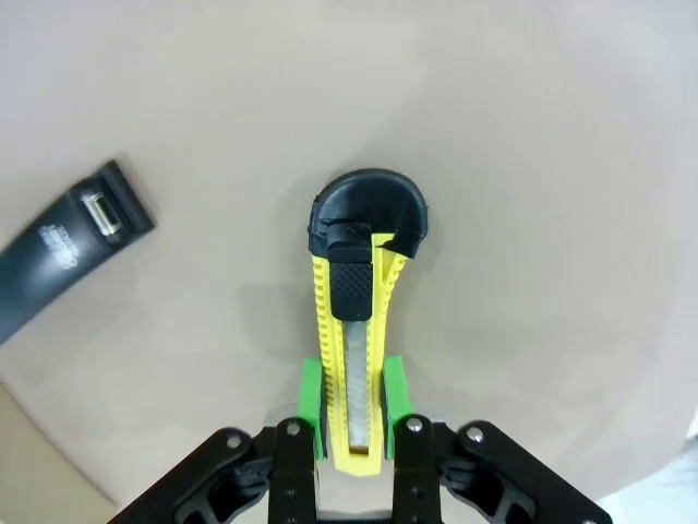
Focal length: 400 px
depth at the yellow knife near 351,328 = 0.132 metres
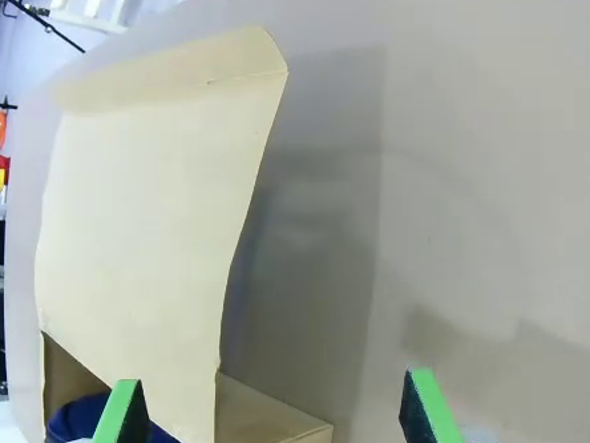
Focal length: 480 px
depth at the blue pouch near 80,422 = 0.329 metres
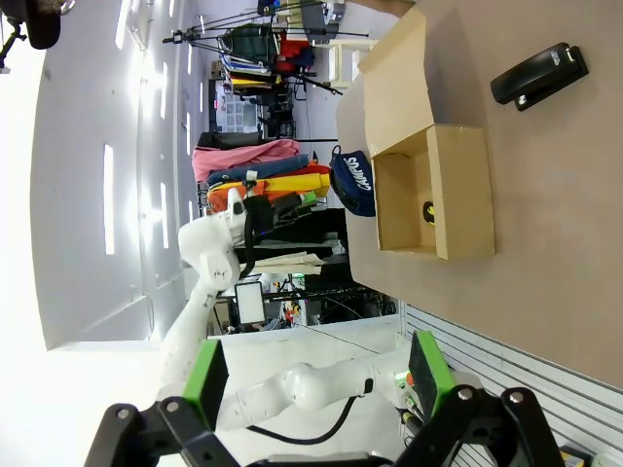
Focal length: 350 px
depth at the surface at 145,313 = 3.888 metres
